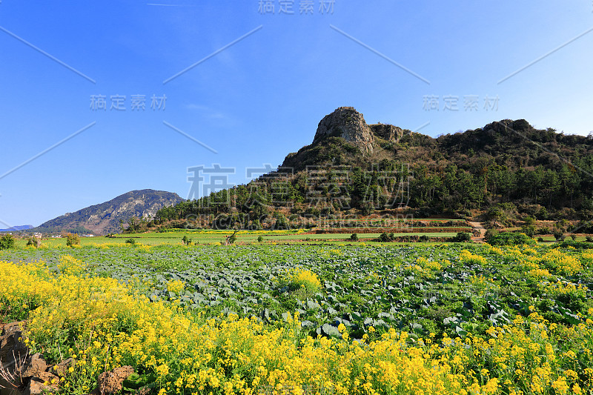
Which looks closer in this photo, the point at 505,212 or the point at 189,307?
the point at 189,307

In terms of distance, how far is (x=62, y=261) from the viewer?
13.4 metres

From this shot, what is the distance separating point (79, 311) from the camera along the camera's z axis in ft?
18.8

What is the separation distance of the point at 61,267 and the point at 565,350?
18.2 meters

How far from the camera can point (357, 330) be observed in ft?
21.2

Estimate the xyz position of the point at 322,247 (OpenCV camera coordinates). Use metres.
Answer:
(2.86, 5.65, 27.52)

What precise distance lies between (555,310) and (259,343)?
9.40 m

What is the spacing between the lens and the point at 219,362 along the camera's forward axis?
4.08 meters

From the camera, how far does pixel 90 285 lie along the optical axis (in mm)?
8250

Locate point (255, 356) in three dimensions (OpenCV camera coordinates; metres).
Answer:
(-0.70, 2.70, 4.17)

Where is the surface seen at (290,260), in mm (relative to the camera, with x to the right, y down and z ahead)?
(-432, 4324, 16859)

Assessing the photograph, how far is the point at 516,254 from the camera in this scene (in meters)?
18.1

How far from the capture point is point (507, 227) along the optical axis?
5278 cm

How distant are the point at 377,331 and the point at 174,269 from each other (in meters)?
11.2

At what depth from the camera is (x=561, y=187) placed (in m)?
74.8

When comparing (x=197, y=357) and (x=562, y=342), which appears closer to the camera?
(x=197, y=357)

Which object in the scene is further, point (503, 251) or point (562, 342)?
point (503, 251)

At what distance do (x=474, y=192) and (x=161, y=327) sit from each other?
94.7 m

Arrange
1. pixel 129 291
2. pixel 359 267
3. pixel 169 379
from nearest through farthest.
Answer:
1. pixel 169 379
2. pixel 129 291
3. pixel 359 267

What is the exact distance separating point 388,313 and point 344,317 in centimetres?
129

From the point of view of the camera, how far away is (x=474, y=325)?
645 cm

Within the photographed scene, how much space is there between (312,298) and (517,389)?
576 cm

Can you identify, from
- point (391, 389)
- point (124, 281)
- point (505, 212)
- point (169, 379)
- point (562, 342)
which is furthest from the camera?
point (505, 212)
